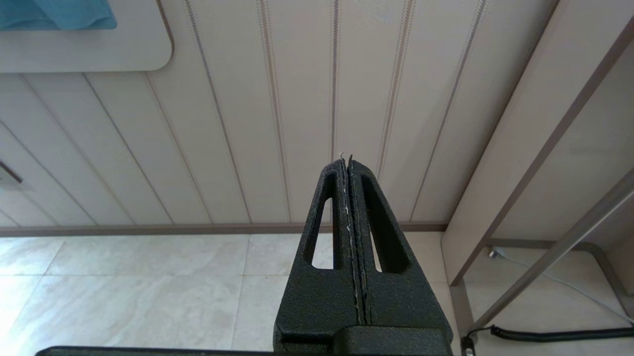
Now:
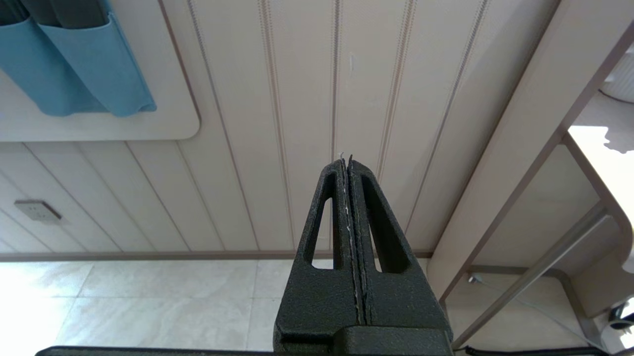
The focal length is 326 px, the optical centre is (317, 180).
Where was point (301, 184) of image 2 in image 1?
[297, 134]
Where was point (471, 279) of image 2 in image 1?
[492, 253]
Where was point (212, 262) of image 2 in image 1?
[198, 236]
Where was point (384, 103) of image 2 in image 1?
[396, 18]
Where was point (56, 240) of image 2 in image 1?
[20, 210]
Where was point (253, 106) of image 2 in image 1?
[237, 24]
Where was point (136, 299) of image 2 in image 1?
[111, 277]
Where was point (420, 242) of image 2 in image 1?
[432, 214]
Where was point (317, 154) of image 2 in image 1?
[316, 92]
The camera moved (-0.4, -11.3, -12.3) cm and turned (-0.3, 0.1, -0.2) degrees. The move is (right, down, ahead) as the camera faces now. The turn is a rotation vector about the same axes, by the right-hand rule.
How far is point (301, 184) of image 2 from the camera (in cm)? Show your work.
Same point in image 1: (297, 134)
Lens distortion: small
With the camera's turn undone = (297, 134) rotated by (0.3, -0.1, 0.2) degrees = (297, 132)
Parallax in y = 132 - 184 = -52 px
Pixels from centre = 132 - 180 = -48 px
Depth = (focal length * move down - pixels from centre * move ahead) / parallax = (326 * (-11.3) - (-48) * (-12.3)) / (-52) = (-3683.8 - 590.4) / (-52) = -4274.2 / (-52) = 82.2 cm
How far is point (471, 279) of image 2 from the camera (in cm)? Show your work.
Same point in image 1: (492, 253)
Lens distortion: small
With the camera's turn undone = (492, 253) rotated by (0.3, -0.1, 0.2) degrees = (491, 252)
Parallax in y = 252 - 279 = -27 px
Pixels from centre = 252 - 180 = 72 px
Depth = (focal length * move down - pixels from centre * move ahead) / parallax = (326 * (-11.3) - 72 * (-12.3)) / (-27) = (-3683.8 - (-885.6)) / (-27) = -2798.2 / (-27) = 103.6 cm
